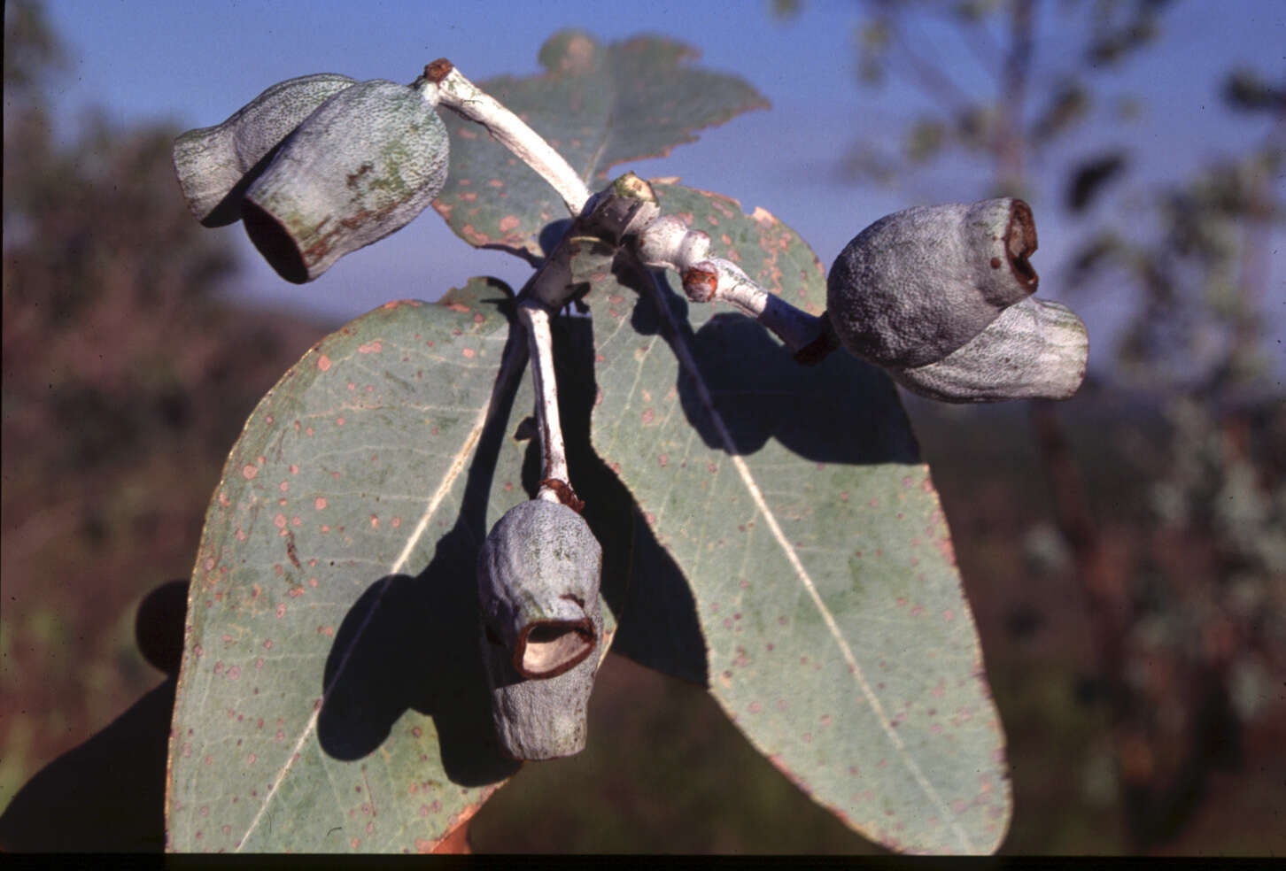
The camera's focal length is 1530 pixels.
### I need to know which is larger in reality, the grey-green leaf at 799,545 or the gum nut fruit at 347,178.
the grey-green leaf

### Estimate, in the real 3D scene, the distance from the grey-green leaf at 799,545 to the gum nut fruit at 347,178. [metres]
approx. 0.079 m

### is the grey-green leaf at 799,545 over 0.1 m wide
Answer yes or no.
no

